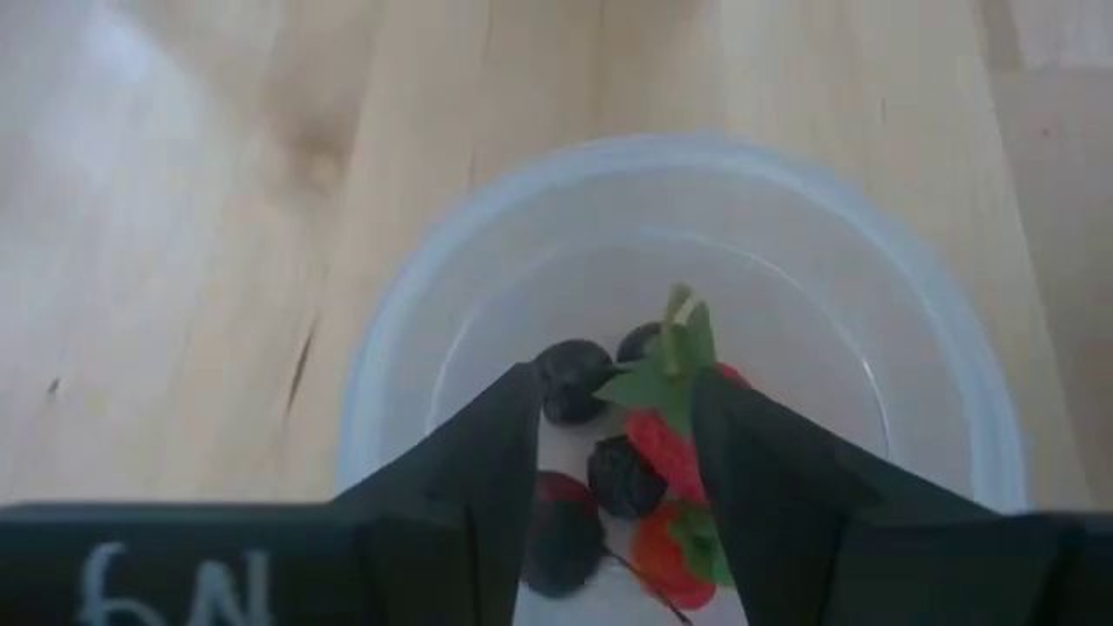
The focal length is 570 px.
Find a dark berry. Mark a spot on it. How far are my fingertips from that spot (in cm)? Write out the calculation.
Where the fingertips would meet: at (608, 408), depth ≈ 10.9 cm
Dark berry: at (628, 484), depth ≈ 13.5 cm
Forward = object depth - fingertip depth = 13.5 - 10.9 = 2.6 cm
Right of the fingertips ≈ 0.7 cm
Down from the fingertips ≈ 2.3 cm
Total distance = √(forward² + right² + down²) = √(2.6² + 0.7² + 2.3²) = 3.5 cm
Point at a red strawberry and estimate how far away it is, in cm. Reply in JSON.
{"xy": [654, 550], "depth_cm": 13.8}
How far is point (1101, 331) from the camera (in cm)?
16.5
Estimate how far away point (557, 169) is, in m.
0.11
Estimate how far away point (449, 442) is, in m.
0.07
